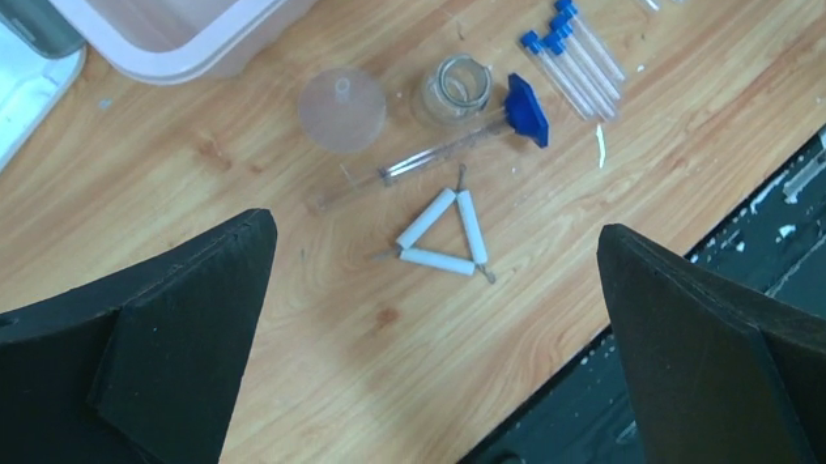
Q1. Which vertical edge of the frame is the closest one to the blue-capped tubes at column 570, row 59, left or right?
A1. Right.

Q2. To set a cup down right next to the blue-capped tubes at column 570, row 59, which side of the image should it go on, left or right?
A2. Right.

